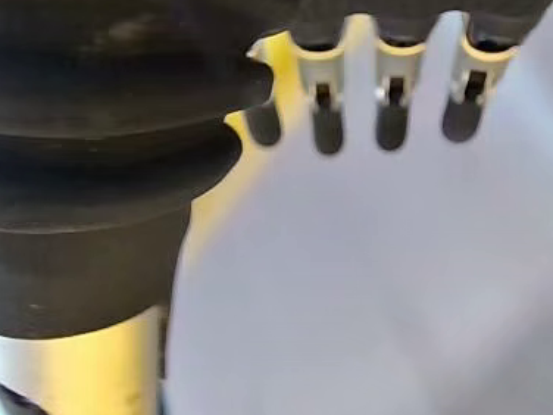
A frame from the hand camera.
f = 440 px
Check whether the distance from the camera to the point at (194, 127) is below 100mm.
Yes
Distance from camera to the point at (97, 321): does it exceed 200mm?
No
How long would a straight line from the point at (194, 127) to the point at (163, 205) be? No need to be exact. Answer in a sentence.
Going straight from the point at (194, 127) to the point at (163, 205) covers 13mm.
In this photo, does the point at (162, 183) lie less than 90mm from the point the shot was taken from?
Yes
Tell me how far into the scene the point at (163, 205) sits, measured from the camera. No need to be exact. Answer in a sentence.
Looking through the camera, the point at (163, 205) is about 72mm away.
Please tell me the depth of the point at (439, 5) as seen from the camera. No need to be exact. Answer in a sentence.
The camera sees the point at (439, 5) at a depth of 84mm.
